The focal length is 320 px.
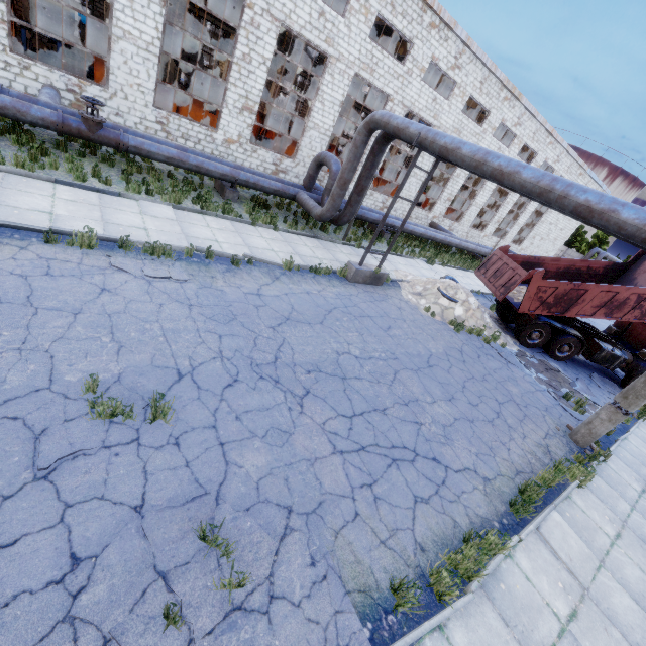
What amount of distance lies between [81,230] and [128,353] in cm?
422

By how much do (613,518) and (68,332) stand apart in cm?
1142

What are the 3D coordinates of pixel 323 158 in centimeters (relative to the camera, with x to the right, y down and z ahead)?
(2, -763, 1503)

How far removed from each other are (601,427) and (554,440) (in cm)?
125

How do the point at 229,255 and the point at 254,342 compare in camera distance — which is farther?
the point at 229,255

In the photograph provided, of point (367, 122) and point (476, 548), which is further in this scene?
point (367, 122)

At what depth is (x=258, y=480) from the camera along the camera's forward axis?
4.53 m

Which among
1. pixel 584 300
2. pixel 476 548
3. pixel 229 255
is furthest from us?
pixel 584 300

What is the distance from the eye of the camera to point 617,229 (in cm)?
628

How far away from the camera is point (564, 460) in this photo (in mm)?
8156

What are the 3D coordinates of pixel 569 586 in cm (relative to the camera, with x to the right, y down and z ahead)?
(398, 426, 521)

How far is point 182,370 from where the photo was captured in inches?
218

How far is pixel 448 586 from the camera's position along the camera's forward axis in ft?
14.5

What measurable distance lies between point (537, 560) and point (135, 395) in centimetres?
697

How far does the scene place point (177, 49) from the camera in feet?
58.3

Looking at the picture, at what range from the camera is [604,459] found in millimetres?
8789

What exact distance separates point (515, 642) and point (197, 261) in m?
9.37

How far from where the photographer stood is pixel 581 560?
571 cm

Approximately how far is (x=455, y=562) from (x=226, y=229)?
10754mm

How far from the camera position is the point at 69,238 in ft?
23.6

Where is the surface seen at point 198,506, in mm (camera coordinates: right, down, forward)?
(-1508, 2216, 3906)

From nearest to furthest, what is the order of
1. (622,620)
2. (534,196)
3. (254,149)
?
(622,620), (534,196), (254,149)

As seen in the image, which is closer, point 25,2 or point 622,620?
point 622,620
